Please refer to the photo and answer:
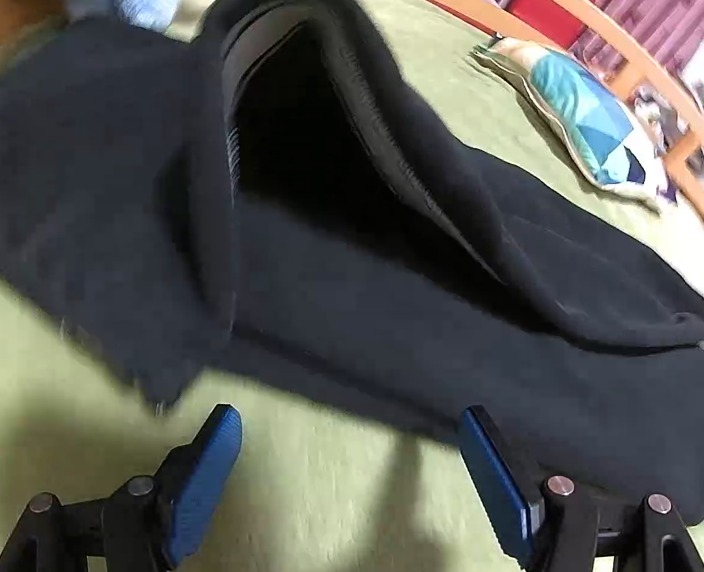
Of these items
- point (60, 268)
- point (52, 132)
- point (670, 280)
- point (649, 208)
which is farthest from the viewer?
point (649, 208)

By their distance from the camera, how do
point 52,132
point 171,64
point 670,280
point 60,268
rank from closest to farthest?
point 60,268, point 52,132, point 171,64, point 670,280

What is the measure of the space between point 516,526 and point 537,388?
11.3 cm

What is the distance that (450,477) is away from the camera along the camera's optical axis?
0.128m

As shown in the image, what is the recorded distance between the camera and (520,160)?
33.1 cm

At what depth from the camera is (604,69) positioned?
1302mm

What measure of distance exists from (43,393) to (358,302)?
0.127m

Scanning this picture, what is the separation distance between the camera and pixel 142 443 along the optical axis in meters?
0.099

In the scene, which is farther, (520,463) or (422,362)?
(422,362)

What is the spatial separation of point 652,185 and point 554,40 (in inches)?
63.69

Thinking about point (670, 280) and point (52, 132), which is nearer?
point (52, 132)

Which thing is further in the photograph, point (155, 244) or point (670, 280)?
point (670, 280)

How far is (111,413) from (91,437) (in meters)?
0.011

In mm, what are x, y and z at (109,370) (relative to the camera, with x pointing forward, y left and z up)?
(107, 84, -28)

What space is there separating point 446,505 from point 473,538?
0.76 inches

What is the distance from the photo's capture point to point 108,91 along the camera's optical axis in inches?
6.68

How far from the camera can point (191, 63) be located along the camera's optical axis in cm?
21.2

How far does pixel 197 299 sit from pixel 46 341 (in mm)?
63

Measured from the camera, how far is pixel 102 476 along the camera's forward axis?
0.087 m

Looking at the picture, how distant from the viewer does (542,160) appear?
1.185 ft

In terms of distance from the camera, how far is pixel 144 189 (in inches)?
5.82

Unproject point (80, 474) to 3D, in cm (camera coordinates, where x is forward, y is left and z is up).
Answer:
(8.4, 8.7, -5.8)

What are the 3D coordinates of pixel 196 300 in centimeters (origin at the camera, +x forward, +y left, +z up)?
(12.8, 5.7, -0.5)
